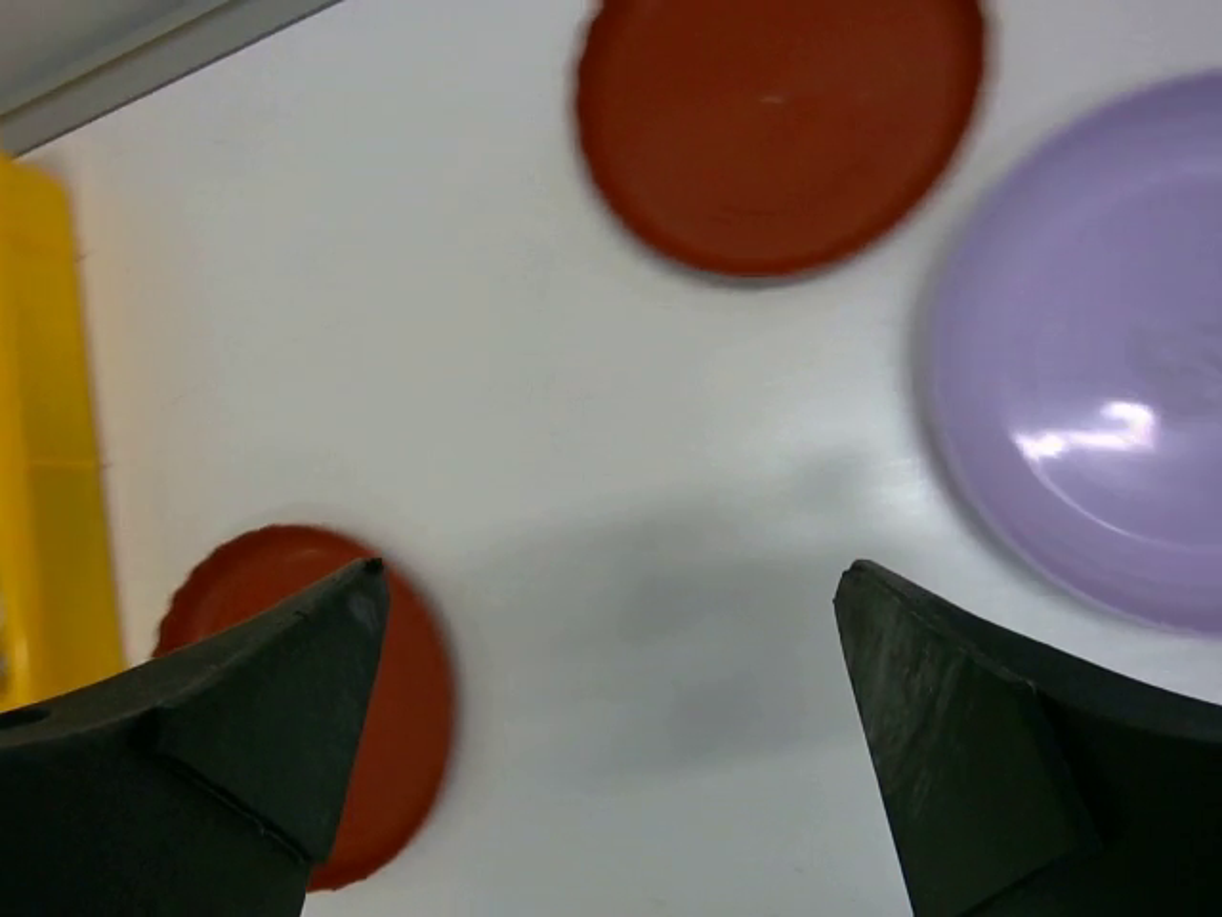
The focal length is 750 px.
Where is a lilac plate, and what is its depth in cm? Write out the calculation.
Pixel: (1075, 344)
Edge pixels: (1074, 127), (1074, 591)
Size in the image = 591 − 127 = 464 px
Real size ≈ 18.1 cm
Distance = focal length × real size / size in the image = 750 × 18.1 / 464 = 29.3 cm
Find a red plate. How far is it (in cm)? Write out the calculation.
Pixel: (760, 134)
Edge pixels: (581, 137), (959, 137)
Size in the image = 959 − 581 = 378 px
Real size ≈ 16.1 cm
Distance = focal length × real size / size in the image = 750 × 16.1 / 378 = 31.9 cm
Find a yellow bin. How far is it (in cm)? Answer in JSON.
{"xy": [62, 644], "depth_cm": 36.8}
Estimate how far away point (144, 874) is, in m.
0.073
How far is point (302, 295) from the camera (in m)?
0.386
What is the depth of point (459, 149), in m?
0.366
